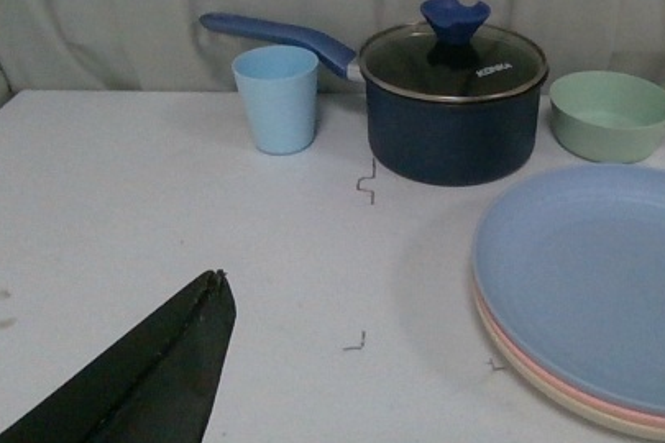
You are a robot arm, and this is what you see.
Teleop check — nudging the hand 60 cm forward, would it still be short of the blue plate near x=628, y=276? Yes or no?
no

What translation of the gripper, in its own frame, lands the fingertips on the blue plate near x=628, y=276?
Go 134 mm right, 243 mm down and 272 mm forward.

